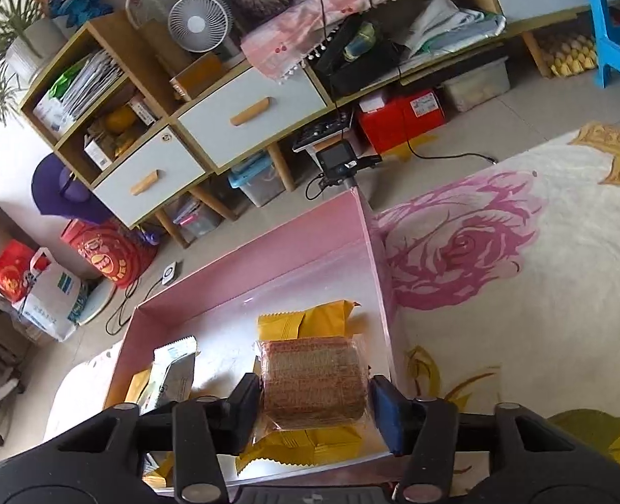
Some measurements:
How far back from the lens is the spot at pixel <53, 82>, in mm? 879 mm
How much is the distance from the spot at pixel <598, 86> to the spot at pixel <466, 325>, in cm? 102.8 cm
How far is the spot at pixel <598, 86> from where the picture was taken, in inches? 29.3 in
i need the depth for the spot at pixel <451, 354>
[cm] 19.4 cm
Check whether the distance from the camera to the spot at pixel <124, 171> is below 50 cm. No
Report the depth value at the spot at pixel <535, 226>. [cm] 21.8 cm
